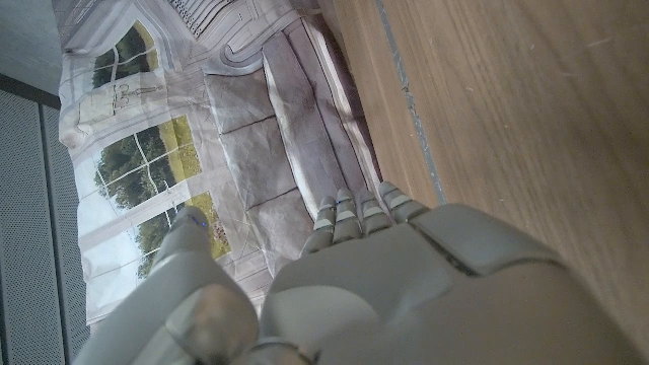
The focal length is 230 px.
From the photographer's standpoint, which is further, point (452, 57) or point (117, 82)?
point (117, 82)

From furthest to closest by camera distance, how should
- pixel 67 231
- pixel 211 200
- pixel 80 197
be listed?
pixel 67 231, pixel 80 197, pixel 211 200

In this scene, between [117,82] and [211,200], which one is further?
[117,82]

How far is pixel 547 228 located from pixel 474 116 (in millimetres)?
86

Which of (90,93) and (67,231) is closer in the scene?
(90,93)

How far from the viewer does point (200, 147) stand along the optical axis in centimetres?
54.9

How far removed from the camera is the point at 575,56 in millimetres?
103

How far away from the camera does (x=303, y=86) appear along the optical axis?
0.614 meters

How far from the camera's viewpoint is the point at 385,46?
0.319 m

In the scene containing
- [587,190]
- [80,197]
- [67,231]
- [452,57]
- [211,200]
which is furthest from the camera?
[67,231]

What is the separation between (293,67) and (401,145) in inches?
15.75

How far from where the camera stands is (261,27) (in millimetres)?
586

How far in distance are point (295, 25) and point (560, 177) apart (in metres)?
0.615

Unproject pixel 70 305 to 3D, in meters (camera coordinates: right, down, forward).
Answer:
(-1.226, 0.532, 1.111)

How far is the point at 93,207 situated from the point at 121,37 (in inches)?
18.50

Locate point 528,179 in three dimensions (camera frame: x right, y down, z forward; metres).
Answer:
(0.133, -0.005, 0.143)

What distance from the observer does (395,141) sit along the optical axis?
379 millimetres

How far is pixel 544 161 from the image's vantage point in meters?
0.131

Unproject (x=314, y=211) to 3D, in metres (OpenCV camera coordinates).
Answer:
(-0.012, 0.054, 0.577)

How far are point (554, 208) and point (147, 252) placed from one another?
2.367 ft

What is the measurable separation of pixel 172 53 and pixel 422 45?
0.704 metres

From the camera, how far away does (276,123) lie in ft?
1.917

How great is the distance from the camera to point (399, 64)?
293 millimetres
